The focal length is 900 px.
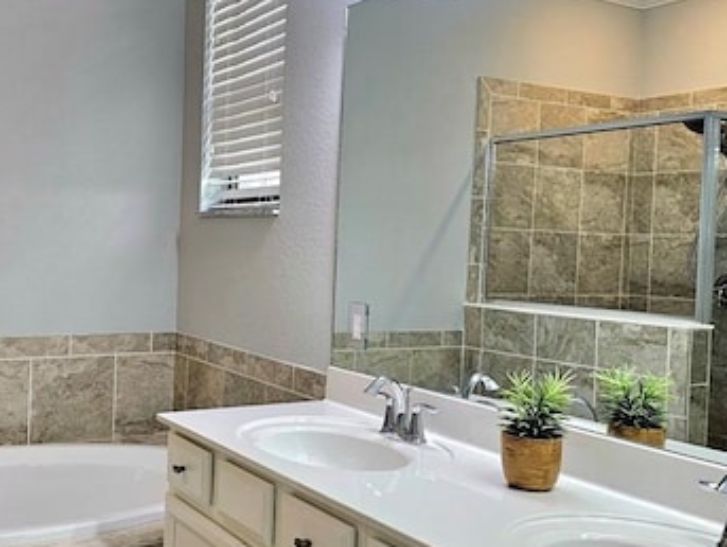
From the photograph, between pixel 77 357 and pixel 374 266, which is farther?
pixel 77 357

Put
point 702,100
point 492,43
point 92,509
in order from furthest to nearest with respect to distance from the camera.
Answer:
point 92,509 > point 492,43 > point 702,100

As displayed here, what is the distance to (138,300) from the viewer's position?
3374 mm

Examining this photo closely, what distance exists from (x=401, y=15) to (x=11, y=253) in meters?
1.67

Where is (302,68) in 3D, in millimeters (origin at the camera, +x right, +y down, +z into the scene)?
(-187, -617, 2686)

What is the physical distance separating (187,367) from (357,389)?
1128 mm

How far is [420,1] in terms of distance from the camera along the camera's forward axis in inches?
88.9

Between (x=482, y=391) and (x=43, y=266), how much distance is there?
180cm

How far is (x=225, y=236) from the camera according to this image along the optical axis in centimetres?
312

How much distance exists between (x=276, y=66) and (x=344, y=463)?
130cm

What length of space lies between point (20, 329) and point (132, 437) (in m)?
0.59

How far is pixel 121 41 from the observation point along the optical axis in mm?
3285

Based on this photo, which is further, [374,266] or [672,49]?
[374,266]

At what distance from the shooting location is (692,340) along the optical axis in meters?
1.64

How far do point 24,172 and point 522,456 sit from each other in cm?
217

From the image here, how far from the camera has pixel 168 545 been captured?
7.25 ft

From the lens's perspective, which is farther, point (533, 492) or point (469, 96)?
point (469, 96)

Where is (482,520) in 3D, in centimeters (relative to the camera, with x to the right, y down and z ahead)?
(19, 40, 150)

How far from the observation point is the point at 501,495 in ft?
5.48

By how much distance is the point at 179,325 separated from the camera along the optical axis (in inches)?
135

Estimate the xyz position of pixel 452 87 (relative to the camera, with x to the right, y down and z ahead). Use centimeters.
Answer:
(21, -45, 218)

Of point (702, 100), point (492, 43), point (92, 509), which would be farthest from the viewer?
point (92, 509)

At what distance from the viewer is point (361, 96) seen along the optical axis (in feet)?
8.05
